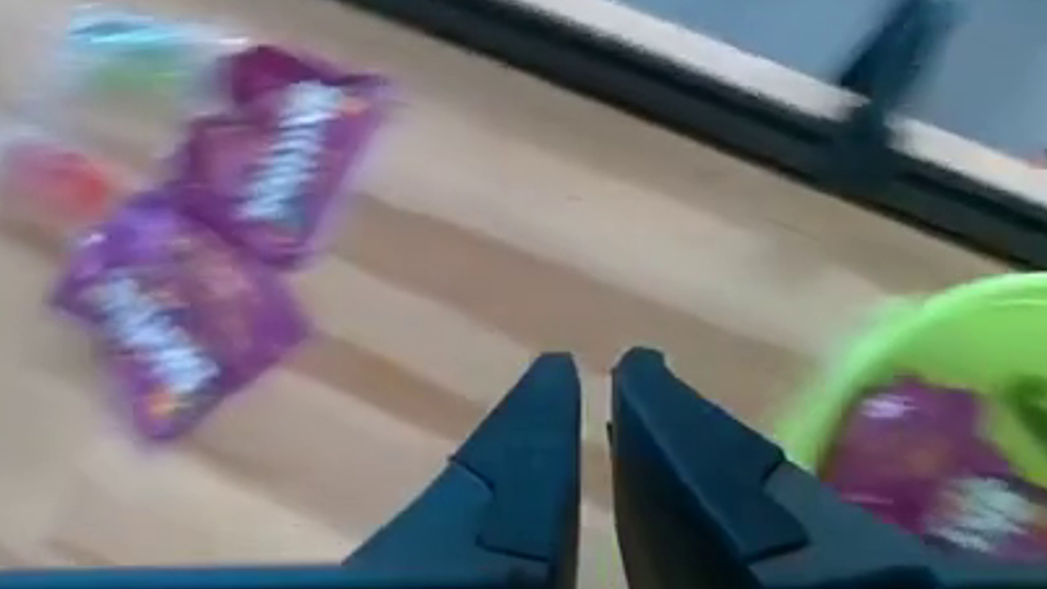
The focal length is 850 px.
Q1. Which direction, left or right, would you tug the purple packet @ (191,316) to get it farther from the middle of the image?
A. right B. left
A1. B

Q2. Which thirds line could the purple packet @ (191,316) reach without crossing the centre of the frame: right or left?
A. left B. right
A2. A

